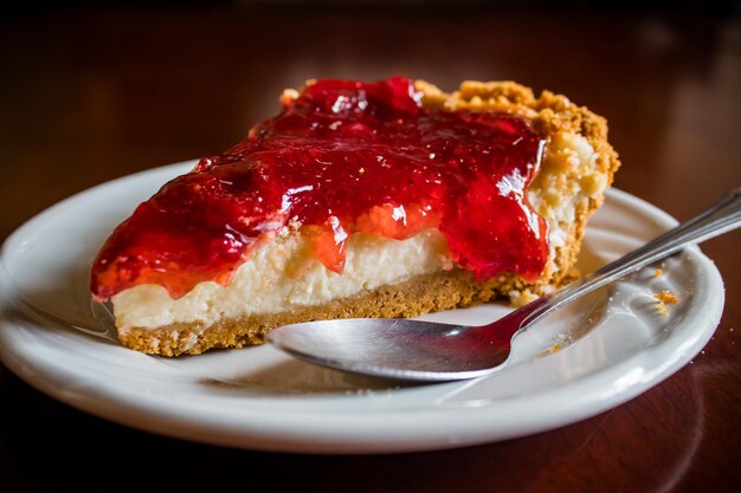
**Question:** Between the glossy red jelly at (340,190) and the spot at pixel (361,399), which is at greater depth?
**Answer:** The glossy red jelly at (340,190)

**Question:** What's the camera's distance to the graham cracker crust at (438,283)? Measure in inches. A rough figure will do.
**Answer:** 12 inches

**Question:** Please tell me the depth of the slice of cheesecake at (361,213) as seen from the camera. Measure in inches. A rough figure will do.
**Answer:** 11 inches

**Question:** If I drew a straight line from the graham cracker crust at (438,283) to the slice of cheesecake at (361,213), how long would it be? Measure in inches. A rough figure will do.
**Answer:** 1 inch

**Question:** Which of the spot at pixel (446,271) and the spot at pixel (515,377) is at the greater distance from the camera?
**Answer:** The spot at pixel (446,271)

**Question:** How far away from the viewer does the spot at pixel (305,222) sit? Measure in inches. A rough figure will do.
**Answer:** 11 inches

